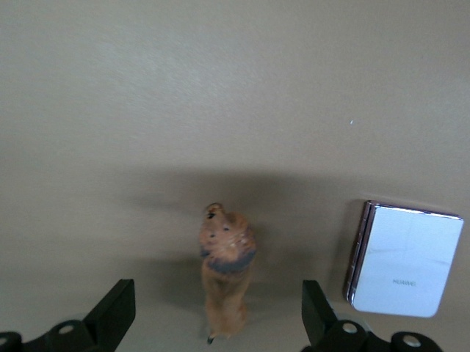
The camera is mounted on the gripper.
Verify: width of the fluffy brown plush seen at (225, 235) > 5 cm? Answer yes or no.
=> No
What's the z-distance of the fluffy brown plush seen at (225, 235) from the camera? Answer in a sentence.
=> The camera's distance to the fluffy brown plush seen at (225, 235) comes out to 15.3 cm.
